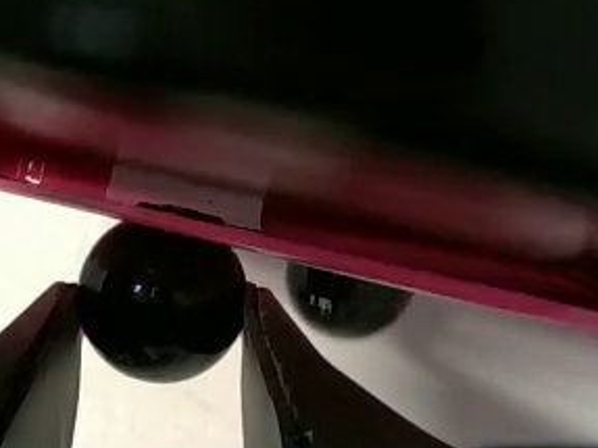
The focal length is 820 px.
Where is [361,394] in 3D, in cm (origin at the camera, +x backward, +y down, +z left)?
(-9.7, 2.0, -0.7)

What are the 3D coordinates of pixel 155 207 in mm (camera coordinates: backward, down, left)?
(-129, -3, 23)

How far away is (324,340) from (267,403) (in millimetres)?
142

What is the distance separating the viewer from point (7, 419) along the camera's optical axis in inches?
3.27

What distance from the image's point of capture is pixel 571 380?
19.4 cm

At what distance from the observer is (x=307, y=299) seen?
18.7 centimetres

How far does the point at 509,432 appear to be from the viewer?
201mm

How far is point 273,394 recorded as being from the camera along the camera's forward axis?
9.5 cm

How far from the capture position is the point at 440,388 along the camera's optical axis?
213mm

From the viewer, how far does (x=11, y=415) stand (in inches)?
3.33

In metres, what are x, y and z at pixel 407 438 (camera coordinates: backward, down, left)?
(-0.083, 0.021, -0.011)

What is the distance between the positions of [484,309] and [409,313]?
21 millimetres

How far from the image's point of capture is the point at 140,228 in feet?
0.45

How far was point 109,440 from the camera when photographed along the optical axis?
0.28 meters
